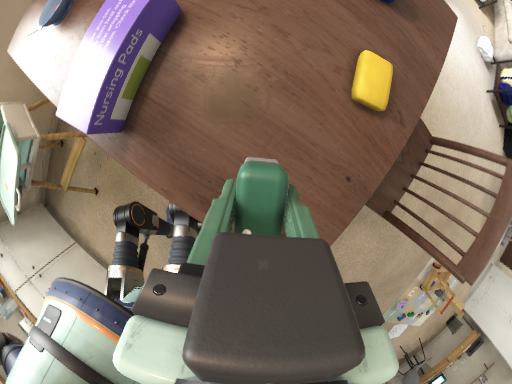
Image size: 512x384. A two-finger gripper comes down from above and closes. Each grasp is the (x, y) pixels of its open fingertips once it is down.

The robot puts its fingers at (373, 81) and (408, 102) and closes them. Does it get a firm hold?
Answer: No

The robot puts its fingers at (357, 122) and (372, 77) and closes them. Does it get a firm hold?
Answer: No

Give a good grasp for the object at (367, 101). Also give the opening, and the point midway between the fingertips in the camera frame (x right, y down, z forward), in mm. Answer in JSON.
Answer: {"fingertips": [[343, 84], [384, 113]], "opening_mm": 84, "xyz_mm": [169, -144, 248]}

